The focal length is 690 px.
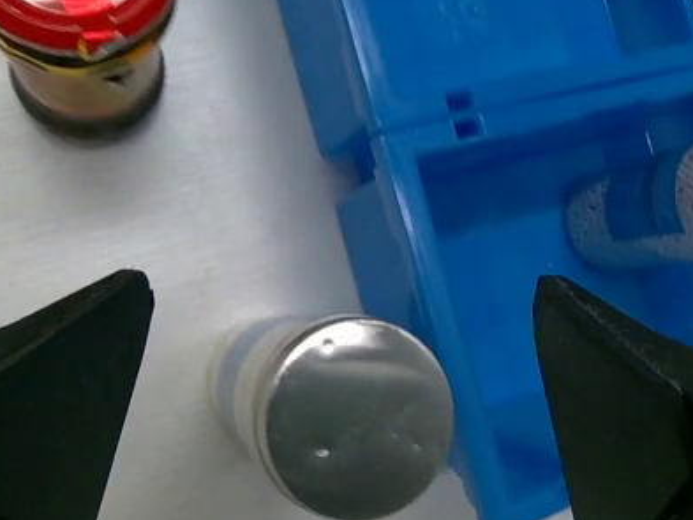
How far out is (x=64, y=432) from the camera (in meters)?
0.114

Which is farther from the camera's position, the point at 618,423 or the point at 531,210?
the point at 531,210

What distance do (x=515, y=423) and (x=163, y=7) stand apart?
25.0 cm

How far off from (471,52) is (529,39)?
4.1 cm

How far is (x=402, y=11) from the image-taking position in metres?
0.377

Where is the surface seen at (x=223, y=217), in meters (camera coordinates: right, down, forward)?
(-0.061, -0.021, 0.342)

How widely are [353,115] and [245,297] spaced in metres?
0.107

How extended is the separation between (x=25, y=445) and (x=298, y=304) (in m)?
0.249

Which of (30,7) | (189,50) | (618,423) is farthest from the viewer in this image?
(189,50)

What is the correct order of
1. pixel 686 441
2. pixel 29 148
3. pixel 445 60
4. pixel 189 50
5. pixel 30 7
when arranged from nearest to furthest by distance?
pixel 686 441 < pixel 30 7 < pixel 29 148 < pixel 189 50 < pixel 445 60

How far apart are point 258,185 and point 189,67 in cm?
6.8

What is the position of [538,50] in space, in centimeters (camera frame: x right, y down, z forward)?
(11.4, -12.5, 40.1)

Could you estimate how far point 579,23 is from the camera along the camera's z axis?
411mm

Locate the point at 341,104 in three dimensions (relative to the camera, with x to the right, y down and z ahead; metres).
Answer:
(-0.002, -0.070, 0.306)

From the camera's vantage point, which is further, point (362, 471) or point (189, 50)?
point (189, 50)

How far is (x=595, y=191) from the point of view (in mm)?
371

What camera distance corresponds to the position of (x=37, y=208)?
0.317 metres

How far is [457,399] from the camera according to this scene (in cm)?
25.0

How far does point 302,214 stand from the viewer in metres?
0.354

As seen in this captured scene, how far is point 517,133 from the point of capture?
10.50 inches

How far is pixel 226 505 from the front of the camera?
0.332 meters

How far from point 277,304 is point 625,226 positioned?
0.587 feet

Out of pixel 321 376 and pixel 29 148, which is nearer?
pixel 321 376
